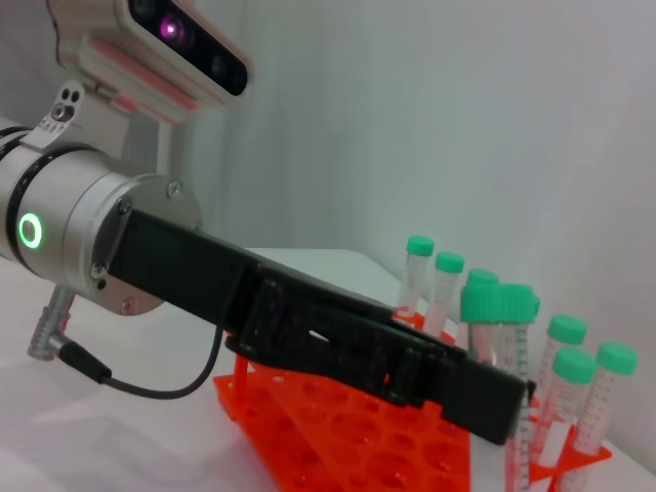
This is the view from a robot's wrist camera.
Input: Estimate depth: point x=608, y=388. I need it in mm. Answer in a sentence.
Output: I'd estimate 354 millimetres.
Input: From where this photo was taken, how far away is point x=590, y=254? I need it in mm. Tell me briefly.
Output: Close to 512 millimetres.
Input: Which one is less deep in the scene, point x=250, y=118 or the rack at x=338, y=420? Tell me briefly.
Output: The rack at x=338, y=420, I think.
Input: dist point x=590, y=254 to point x=281, y=476? I need it in mm. Answer in a sentence.
Output: They're about 308 millimetres apart.
